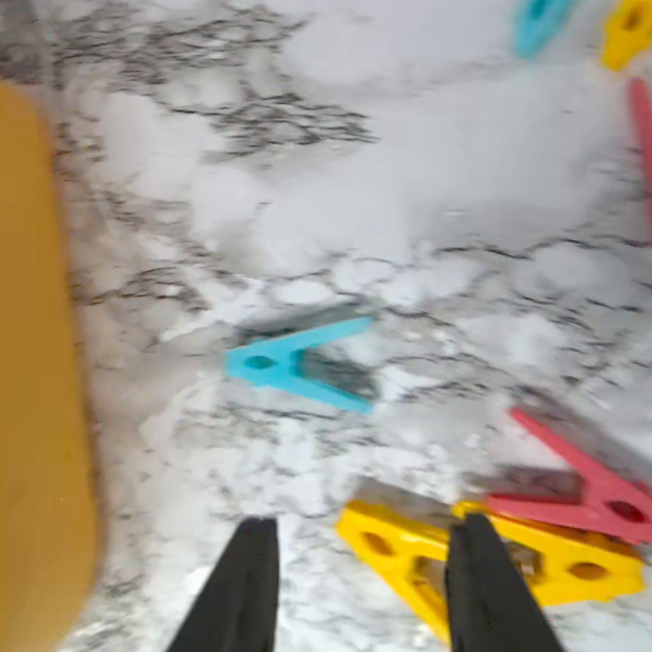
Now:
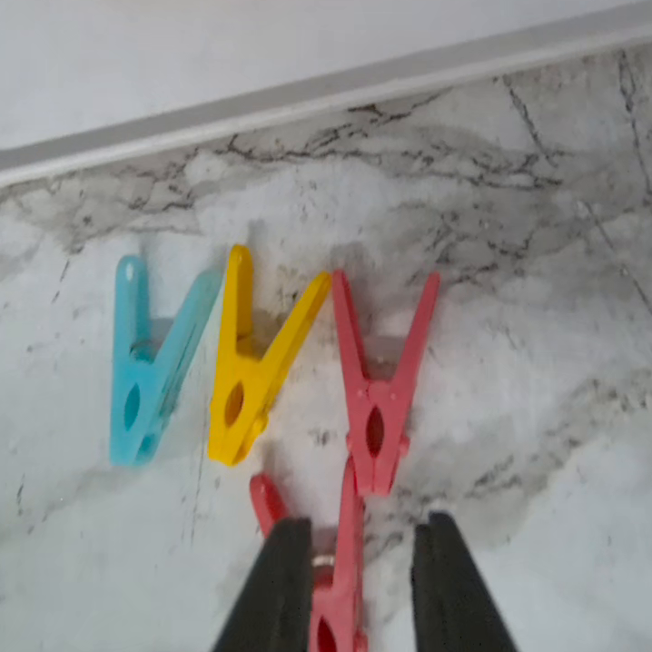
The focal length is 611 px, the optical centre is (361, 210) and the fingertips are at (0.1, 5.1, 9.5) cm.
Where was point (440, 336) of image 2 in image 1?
out of view
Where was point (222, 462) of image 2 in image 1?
[605, 66]
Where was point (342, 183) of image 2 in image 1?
out of view
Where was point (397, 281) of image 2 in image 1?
out of view
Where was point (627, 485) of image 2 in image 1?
out of view
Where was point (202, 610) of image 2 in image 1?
[552, 177]
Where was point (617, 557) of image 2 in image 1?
out of view
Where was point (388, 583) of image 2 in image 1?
out of view
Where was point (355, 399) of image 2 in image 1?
out of view
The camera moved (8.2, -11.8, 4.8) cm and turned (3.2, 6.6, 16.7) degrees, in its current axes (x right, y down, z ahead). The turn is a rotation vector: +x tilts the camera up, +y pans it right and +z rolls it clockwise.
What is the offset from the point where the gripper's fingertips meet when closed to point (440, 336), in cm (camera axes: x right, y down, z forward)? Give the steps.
In image 1: out of view, so can't triangulate
Estimated depth ≈ 17.0 cm
Right of the camera ≈ 2.2 cm
Down from the camera ≈ 3.3 cm
Offset = (right, down, depth) - fingertips = (2.2, 3.3, 17.0) - (0.1, 5.1, 9.5) = (2.1, -1.8, 7.5) cm
Between the fingers? no
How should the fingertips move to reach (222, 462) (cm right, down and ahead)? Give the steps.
In image 1: (605, 66)
Lens distortion: small
Without the rotation = (605, 66) rotated by (-3.2, -6.6, -16.7) degrees = (481, 55)
Shift in y = 55 - 462 = -407 px
Pixels from centre = 55 - 210 = -155 px
Depth = (focal length × move down - pixels from centre × move ahead) / shift = (611 × (-11.8) - (-155) × 4.8) / (-407) = (-7209.8 - (-744)) / (-407) = -6465.8 / (-407) = 15.9 cm
Right of the camera ≈ -3.6 cm
Down from the camera ≈ 6.1 cm
Offset = (right, down, depth) - fingertips = (-3.6, 6.1, 15.9) - (0.1, 5.1, 9.5) = (-3.7, 1.0, 6.4) cm
Between the fingers? no
